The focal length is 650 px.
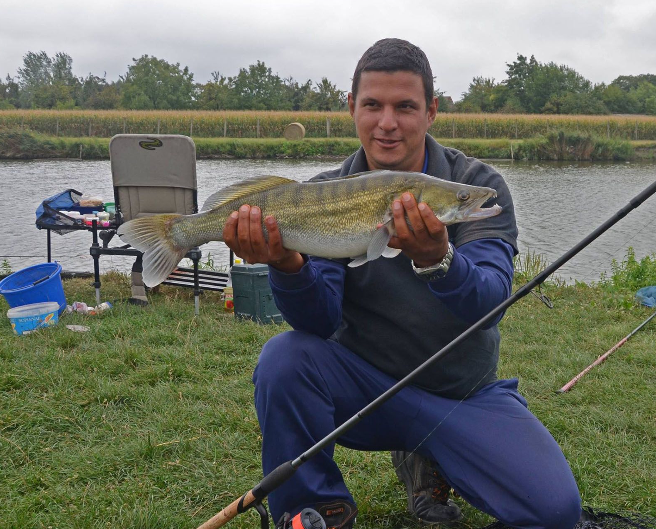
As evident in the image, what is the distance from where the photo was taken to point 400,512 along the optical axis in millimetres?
2657

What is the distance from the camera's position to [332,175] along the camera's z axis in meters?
2.67

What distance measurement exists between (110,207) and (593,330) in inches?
206

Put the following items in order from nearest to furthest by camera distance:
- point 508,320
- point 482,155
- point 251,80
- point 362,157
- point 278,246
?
point 278,246 < point 362,157 < point 508,320 < point 482,155 < point 251,80

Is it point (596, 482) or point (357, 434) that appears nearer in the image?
point (357, 434)

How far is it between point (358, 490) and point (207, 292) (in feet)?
14.7

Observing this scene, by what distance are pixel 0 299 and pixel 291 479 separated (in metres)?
5.03

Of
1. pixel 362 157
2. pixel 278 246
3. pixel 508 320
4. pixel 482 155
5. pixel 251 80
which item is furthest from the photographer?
pixel 251 80

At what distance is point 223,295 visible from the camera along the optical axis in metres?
6.83

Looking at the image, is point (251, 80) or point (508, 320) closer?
point (508, 320)

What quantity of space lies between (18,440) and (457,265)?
2.41 metres

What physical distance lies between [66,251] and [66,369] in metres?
7.39

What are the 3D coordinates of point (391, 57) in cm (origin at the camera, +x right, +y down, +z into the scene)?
(23, -76, 239)

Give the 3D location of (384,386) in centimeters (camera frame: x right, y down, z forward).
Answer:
(20, 43, 233)

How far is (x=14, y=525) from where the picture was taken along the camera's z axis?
2.44 meters

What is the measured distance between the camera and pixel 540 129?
37558 mm

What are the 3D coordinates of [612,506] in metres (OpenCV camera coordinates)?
(1.15, 0.98, 2.64)

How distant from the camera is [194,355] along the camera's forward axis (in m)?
4.47

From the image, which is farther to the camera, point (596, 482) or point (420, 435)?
point (596, 482)

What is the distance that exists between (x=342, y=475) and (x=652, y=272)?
603cm

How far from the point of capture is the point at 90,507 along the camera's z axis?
2571 mm

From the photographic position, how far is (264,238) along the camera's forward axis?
2.20m

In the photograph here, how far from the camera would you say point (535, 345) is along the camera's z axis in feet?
16.3
